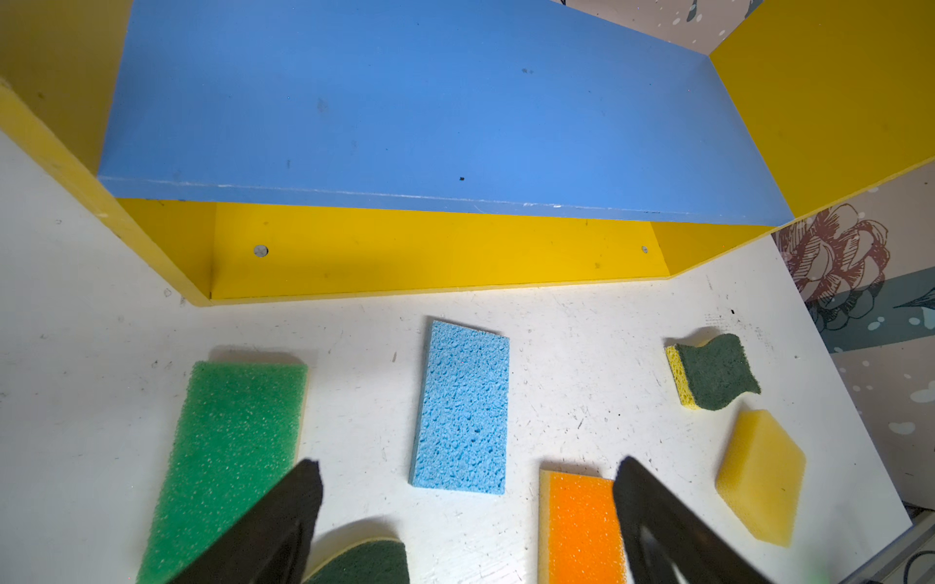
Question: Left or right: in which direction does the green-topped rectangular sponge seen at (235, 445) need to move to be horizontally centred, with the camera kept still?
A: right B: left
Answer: A

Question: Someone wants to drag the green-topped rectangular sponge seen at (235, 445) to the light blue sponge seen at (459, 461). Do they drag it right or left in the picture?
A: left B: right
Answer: B

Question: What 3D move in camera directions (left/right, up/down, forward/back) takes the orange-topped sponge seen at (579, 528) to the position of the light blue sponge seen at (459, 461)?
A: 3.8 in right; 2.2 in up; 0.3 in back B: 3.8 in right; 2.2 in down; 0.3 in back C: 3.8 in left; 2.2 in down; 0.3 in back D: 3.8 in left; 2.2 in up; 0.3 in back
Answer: D

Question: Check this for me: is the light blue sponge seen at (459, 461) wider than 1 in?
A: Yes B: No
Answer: A

